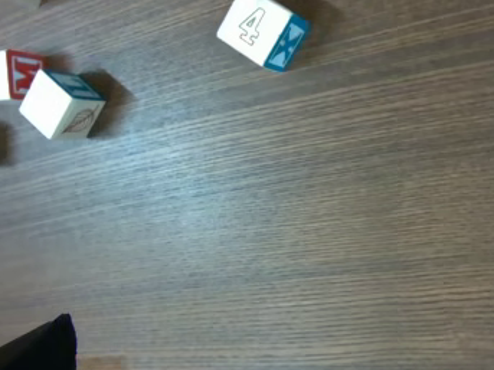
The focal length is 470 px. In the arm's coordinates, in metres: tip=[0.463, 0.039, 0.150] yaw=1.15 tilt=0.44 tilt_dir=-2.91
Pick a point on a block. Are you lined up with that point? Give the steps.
Block: at (262, 30)
Spot straight below the gripper: (385, 216)
Gap right in the image ≈ -0.059 m
Gap up in the image ≈ 0.094 m
Image right, in the arm's axes = (cos(yaw), sin(yaw)) = (cos(1.15), sin(1.15)) = (0.408, 0.913)
Image up, in the arm's axes = (-sin(yaw), cos(yaw)) = (-0.913, 0.408)
Move = gap right × image right + gap up × image up = -0.059 × (0.408, 0.913) + 0.094 × (-0.913, 0.408) = (-0.110, -0.016) m
New position = tip + move = (0.463, 0.039) + (-0.110, -0.016) = (0.353, 0.023) m
Distance to move = √((-0.110)² + (-0.016)²) = 0.111 m
Lined up (within 0.02 m)? 0.111 ≥ 0.02, so no
